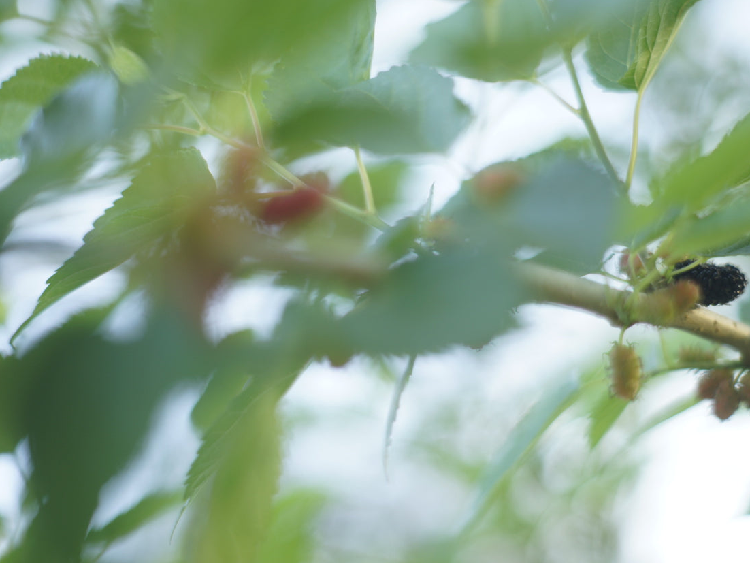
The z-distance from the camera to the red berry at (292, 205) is 25.1 centimeters.
